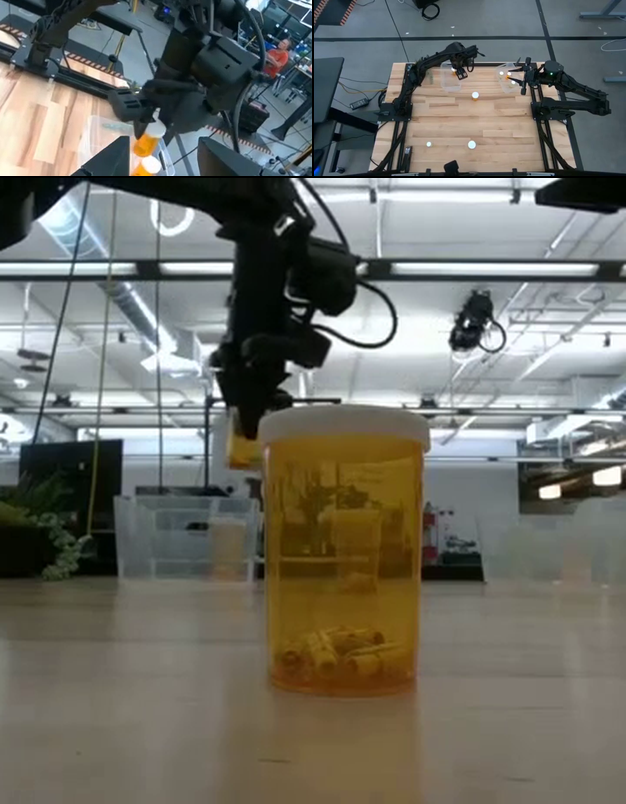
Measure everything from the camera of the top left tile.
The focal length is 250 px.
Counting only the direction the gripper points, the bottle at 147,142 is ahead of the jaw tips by 31.9 centimeters.
